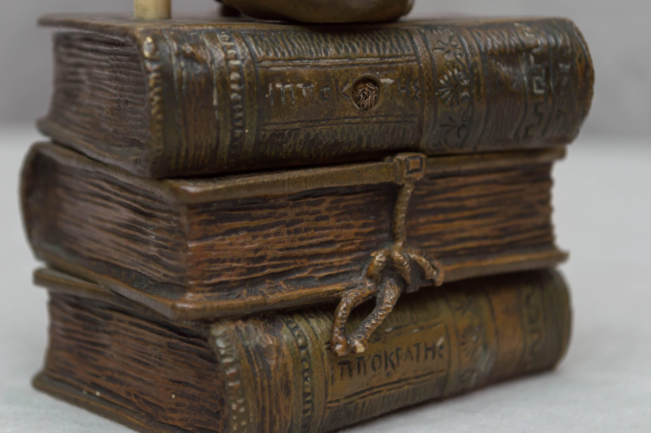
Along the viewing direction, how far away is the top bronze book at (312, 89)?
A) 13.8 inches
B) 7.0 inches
B
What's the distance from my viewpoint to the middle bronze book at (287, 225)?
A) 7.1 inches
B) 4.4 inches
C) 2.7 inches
A
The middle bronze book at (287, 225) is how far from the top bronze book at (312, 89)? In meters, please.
0.017 meters
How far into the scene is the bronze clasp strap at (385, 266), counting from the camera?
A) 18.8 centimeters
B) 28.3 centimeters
A
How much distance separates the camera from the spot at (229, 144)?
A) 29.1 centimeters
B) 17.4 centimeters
B
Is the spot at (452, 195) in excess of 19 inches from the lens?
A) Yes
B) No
B
